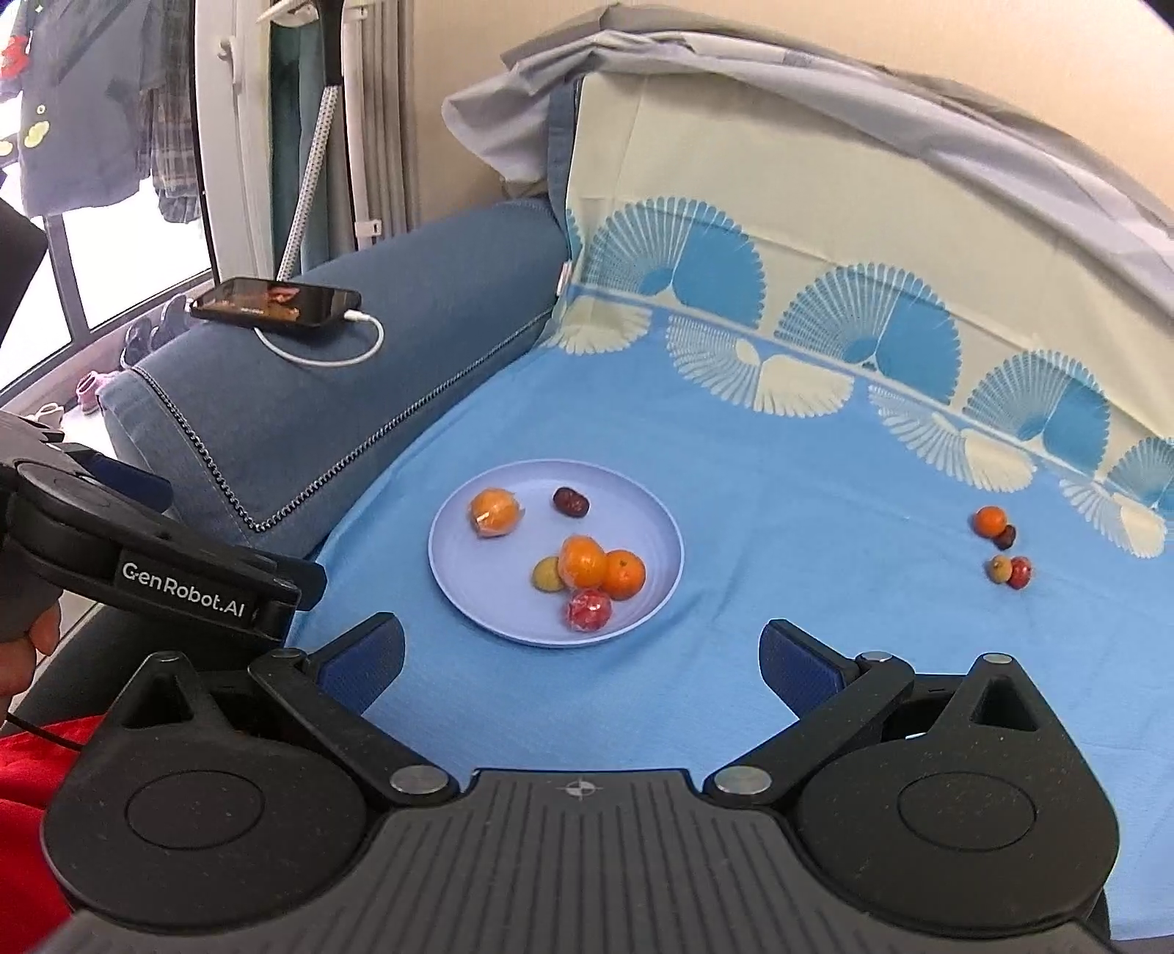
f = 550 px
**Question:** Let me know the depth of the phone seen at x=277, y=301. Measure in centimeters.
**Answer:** 41.3 centimeters from the camera.

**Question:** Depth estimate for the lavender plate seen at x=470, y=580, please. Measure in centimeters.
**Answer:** 41.5 centimeters, roughly.

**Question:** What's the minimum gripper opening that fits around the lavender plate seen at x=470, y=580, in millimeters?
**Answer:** Maybe 201 millimeters.

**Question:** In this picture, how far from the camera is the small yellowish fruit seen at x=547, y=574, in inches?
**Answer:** It's 16.0 inches away.

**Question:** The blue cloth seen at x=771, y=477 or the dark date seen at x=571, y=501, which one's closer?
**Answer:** The dark date is closer.

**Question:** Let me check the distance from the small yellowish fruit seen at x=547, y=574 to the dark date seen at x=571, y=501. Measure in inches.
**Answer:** Estimated: 3.4 inches.

